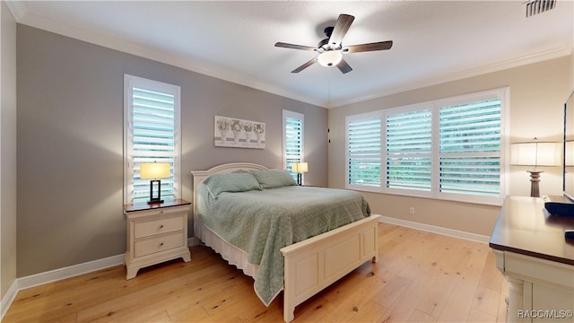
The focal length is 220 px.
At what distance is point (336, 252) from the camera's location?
219 centimetres

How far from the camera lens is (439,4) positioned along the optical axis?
206 cm

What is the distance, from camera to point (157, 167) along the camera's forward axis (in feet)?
8.55

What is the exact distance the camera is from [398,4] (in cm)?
207

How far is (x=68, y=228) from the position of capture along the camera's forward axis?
241 centimetres

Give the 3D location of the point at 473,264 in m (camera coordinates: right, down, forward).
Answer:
(2.24, 1.23, 2.69)

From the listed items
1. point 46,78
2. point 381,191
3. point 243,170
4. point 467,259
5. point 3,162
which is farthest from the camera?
point 381,191

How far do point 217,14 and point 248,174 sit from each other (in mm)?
1998

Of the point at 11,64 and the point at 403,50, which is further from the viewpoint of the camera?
the point at 403,50

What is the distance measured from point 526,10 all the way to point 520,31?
1.57ft

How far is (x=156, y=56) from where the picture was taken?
2.98 meters

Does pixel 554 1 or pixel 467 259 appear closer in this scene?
pixel 554 1

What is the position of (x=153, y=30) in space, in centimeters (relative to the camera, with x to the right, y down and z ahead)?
(-149, -146, 250)

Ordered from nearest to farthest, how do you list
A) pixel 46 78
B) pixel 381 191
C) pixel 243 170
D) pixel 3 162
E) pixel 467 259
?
pixel 3 162 < pixel 46 78 < pixel 467 259 < pixel 243 170 < pixel 381 191

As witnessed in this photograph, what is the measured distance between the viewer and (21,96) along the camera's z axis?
85.7 inches

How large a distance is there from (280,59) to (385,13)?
1436 millimetres

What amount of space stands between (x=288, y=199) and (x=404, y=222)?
2948 mm

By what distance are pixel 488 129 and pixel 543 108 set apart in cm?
59

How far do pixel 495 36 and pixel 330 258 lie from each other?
3.11 meters

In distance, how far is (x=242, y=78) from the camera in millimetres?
3805

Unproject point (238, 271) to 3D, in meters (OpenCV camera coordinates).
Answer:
(-0.56, 1.25, 2.55)

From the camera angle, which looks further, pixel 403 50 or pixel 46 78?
pixel 403 50

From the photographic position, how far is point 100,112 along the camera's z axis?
2590 millimetres
